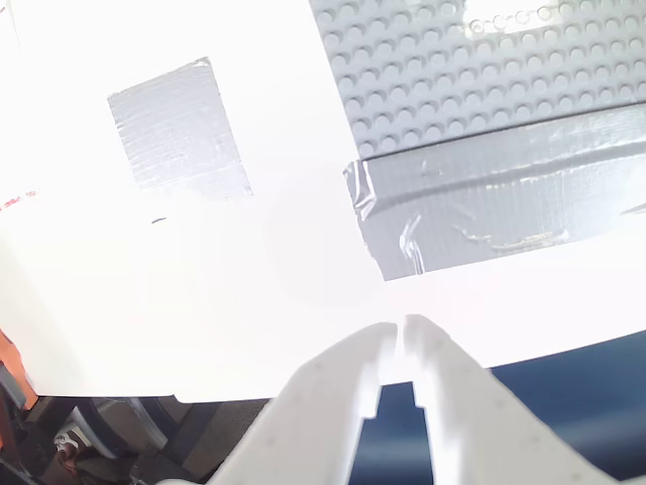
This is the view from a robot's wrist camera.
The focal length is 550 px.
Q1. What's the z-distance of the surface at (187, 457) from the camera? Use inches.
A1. 12.0 in

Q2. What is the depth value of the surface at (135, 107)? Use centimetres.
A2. 20.6 cm

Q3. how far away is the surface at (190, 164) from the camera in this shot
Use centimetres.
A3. 21.3 cm

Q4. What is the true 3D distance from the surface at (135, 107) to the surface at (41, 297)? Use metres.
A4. 0.141 m

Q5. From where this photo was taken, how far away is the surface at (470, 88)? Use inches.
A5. 7.1 in

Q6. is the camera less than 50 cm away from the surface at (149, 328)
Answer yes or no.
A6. Yes

